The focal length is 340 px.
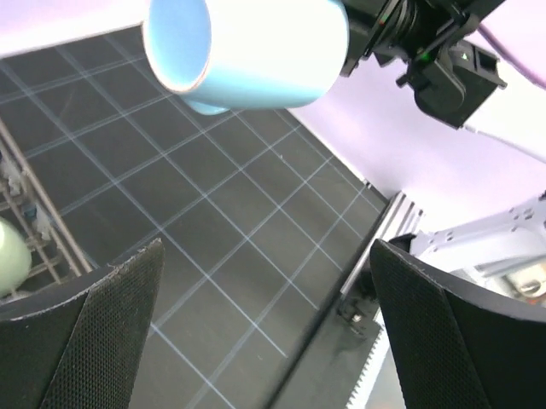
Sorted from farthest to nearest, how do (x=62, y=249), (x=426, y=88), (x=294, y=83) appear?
(x=62, y=249), (x=426, y=88), (x=294, y=83)

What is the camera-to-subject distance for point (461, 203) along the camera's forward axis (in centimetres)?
79.8

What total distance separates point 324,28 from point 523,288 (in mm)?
951

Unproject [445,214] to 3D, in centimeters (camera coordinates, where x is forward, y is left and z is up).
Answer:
(84.0, -43.4, -2.0)

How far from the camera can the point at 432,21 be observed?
303 millimetres

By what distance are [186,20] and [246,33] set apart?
3.5 centimetres

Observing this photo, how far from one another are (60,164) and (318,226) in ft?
1.554

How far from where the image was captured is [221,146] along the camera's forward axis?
0.685 meters

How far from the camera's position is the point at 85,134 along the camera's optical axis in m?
0.567

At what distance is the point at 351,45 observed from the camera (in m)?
0.236

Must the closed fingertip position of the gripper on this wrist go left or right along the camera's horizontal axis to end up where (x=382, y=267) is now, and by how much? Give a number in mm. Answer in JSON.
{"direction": "right", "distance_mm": 47}

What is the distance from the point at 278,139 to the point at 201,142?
7.34 inches

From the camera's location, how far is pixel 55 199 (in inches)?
19.44

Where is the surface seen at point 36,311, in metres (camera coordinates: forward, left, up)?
(0.074, 0.053, -0.023)

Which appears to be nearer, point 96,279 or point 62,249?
point 96,279

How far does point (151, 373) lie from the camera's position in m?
0.440

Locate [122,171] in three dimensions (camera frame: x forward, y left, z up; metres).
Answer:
(0.564, 0.256, 0.059)

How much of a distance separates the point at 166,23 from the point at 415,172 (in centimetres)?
75.9

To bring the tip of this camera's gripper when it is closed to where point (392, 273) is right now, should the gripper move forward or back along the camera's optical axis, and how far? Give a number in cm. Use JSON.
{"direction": "back", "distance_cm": 2.5}

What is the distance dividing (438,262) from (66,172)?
1.940ft

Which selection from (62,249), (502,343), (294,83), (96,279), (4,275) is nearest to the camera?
(502,343)

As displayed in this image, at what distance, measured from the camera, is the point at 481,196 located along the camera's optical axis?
76.0 cm

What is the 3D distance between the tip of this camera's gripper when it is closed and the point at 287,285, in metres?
0.463

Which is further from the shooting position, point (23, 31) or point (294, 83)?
point (23, 31)

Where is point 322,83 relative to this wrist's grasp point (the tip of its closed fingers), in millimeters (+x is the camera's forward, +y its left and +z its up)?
(62, -34, 96)

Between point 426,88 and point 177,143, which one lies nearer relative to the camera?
point 426,88

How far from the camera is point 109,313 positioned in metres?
0.099
